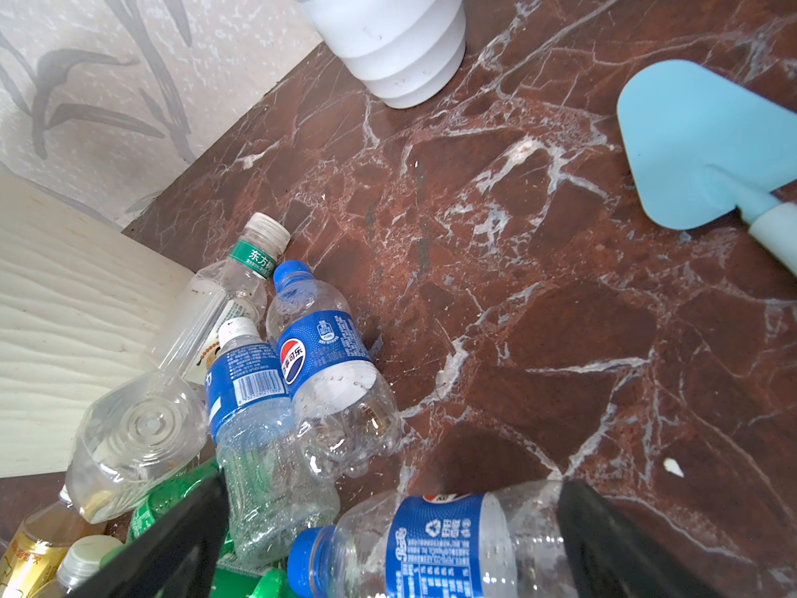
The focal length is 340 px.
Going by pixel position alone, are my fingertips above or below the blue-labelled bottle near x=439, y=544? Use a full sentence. The fingertips appear above the blue-labelled bottle near x=439, y=544 in the shot.
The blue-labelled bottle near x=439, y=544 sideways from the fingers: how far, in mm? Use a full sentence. Compared with the fingertips, the blue-labelled bottle near x=439, y=544 sits off to the side by 22 mm right.
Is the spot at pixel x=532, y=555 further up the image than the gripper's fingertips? No.
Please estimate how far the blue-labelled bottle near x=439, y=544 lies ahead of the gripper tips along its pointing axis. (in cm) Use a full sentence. Counting only the direction the gripper points, the blue-labelled bottle near x=439, y=544 is ahead of the jaw tips by 1.9 cm.
